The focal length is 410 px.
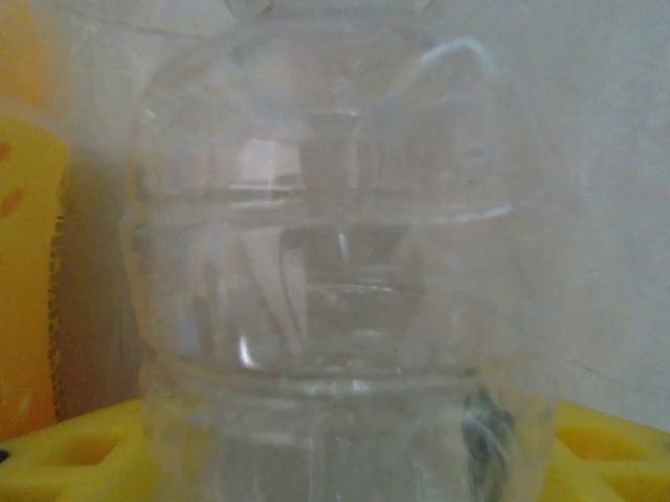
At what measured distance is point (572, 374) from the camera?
101 millimetres

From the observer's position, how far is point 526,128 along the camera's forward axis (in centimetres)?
9.6

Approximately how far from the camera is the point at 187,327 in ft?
0.31

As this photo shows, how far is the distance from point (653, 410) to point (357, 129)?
9.9 cm

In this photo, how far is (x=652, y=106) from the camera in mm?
94

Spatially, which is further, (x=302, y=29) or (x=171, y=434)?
(x=302, y=29)

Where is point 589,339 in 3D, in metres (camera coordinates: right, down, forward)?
(0.063, 0.021, 0.099)

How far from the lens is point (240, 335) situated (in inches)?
3.53

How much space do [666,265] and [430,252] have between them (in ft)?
0.19

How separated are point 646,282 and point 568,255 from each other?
0.77 inches

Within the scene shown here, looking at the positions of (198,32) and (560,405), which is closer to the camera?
(560,405)

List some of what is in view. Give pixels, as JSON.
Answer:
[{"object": "clear bottle", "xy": [326, 263]}]

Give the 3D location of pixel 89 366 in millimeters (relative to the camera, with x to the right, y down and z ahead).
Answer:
(-63, 30, 107)

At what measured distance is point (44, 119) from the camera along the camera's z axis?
102 millimetres

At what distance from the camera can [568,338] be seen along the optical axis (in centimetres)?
10.0

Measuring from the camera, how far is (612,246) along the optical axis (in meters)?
0.10

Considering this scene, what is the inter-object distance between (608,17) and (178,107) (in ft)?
0.33

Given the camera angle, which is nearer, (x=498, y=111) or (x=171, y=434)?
(x=171, y=434)
